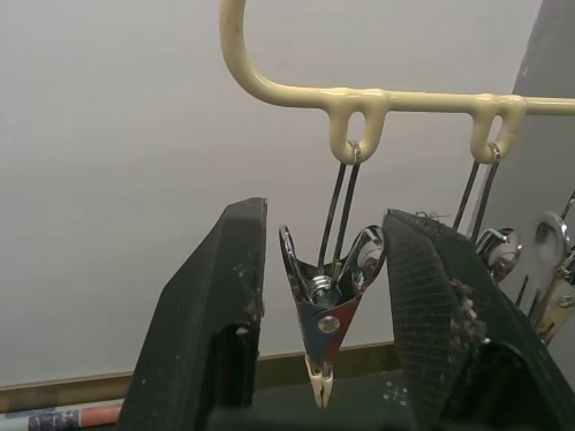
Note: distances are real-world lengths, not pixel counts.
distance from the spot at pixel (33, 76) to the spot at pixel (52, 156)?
Around 3.8in.
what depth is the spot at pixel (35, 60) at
Roughly 19.0in from the viewpoint.
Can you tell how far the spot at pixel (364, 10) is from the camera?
Roughly 21.1in from the viewpoint.
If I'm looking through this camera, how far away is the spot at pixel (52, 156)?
Estimated at 21.4in.
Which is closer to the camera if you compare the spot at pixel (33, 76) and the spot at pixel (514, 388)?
The spot at pixel (514, 388) sits closer.
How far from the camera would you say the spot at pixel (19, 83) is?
Its depth is about 19.4in.
